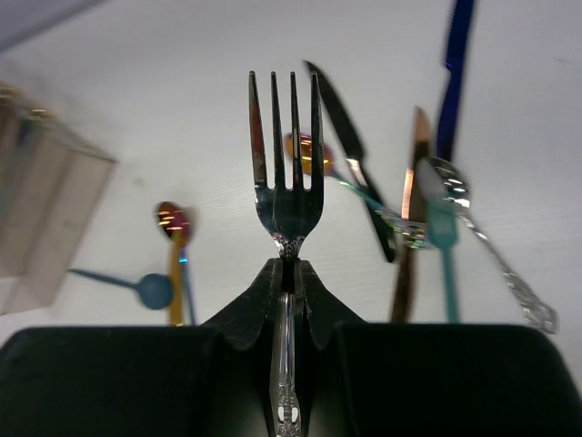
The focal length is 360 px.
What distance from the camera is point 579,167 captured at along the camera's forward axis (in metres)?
0.270

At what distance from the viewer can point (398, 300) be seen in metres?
0.311

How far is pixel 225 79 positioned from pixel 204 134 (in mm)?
65

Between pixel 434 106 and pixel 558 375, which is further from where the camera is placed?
pixel 434 106

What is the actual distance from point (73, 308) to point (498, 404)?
1.755 ft

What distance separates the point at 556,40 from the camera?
282 mm

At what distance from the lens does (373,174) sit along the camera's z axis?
1.078 ft

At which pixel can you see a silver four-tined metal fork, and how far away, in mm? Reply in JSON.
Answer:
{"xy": [286, 196], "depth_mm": 136}

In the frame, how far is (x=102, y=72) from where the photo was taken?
0.472 metres

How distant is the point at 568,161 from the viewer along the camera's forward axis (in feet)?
0.895

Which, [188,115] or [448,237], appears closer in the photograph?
[448,237]

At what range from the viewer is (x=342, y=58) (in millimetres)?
348

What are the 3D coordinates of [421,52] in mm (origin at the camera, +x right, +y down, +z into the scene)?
(120, -148, 320)

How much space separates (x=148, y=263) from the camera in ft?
1.377

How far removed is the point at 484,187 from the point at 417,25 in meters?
0.158

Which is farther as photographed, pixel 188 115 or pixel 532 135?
pixel 188 115

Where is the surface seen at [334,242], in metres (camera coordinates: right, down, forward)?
(0.044, 0.024, 0.339)

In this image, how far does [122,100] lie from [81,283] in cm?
24.1
